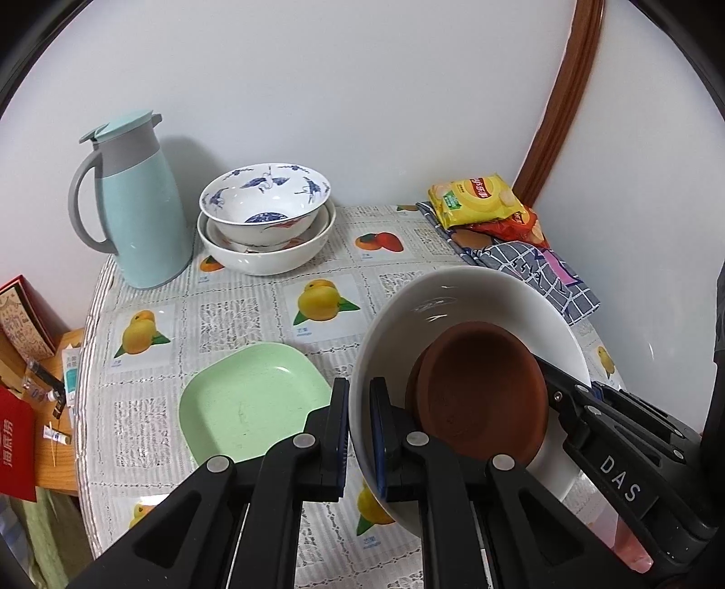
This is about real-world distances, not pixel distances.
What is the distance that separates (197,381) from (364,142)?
45.5cm

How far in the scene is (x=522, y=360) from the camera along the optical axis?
11.7 cm

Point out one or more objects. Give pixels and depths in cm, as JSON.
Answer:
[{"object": "folded checked cloth", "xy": [544, 272], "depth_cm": 44.9}, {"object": "pale blue thermos jug", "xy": [136, 204], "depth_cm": 23.3}, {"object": "brown saucer", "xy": [480, 390], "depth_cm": 11.9}, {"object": "blue-patterned bowl", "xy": [268, 199], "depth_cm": 40.5}, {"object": "green square plate", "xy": [254, 399], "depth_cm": 25.3}, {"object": "large white bowl", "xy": [471, 294], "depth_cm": 13.3}]

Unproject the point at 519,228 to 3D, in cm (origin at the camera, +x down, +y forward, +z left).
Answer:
(-18.3, 49.5, -34.1)

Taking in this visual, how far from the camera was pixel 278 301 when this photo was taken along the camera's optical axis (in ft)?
1.12

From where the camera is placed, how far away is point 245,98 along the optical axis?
0.29 m

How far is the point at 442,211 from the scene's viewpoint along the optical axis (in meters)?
0.48

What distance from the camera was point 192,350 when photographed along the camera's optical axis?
0.923ft

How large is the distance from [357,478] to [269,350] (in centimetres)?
15.3

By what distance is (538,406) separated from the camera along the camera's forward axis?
0.348ft

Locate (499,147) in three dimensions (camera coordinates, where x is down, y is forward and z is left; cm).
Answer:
(-40.7, 52.4, -34.3)

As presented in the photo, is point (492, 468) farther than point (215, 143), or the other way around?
point (215, 143)

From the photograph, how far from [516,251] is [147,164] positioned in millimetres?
584

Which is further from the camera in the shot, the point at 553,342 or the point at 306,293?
the point at 306,293

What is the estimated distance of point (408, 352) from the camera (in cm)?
12.3

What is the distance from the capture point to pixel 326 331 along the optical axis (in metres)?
0.33

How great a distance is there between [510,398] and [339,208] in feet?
1.56

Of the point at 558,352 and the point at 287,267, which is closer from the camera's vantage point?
the point at 558,352
